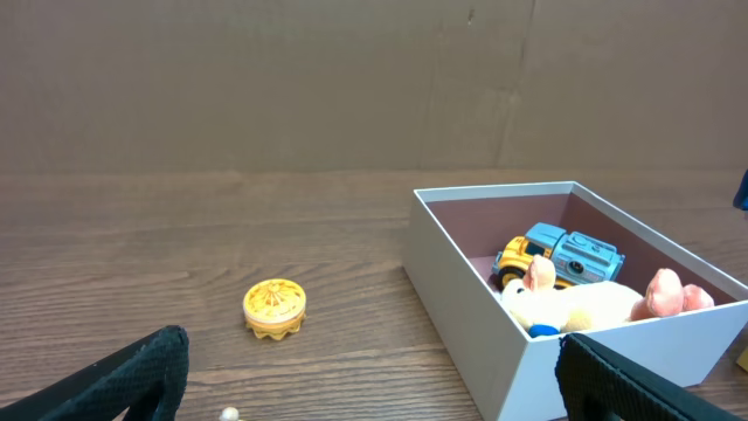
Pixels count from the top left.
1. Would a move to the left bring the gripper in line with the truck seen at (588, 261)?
no
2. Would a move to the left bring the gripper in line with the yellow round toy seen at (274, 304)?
yes
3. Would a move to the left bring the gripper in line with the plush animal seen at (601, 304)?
no
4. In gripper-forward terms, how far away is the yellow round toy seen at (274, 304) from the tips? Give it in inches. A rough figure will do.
7 inches
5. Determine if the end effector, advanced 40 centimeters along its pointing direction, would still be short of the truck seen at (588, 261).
no
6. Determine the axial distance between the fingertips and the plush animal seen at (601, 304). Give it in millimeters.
156 millimeters
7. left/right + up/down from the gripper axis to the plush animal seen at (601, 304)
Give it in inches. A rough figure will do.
right: 7 inches, down: 5 inches
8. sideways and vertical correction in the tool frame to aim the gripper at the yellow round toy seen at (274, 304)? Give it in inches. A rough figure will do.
left: 3 inches, down: 5 inches
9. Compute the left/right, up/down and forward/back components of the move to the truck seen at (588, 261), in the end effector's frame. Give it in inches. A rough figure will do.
right: 7 inches, down: 4 inches, forward: 8 inches
